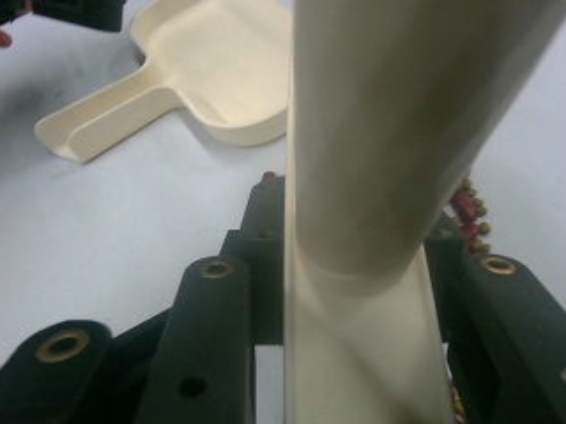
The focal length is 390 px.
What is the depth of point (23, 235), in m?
0.209
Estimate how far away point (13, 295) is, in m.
0.189
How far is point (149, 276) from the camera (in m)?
0.180
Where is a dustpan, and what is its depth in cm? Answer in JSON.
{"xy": [213, 43], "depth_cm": 27.6}
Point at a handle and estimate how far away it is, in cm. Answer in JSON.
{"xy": [87, 128], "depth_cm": 21.8}
